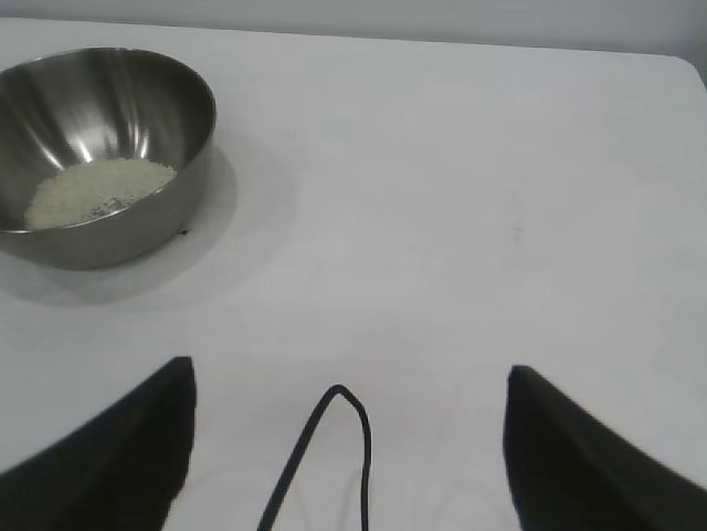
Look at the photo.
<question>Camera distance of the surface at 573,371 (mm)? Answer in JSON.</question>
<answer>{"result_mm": 379}</answer>
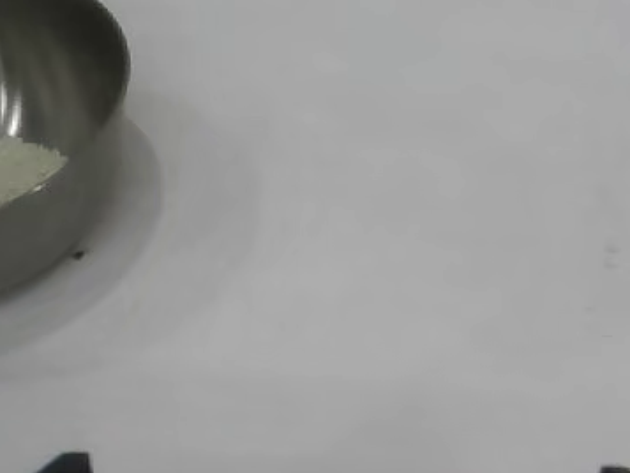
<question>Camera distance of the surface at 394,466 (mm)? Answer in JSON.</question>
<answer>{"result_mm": 377}</answer>
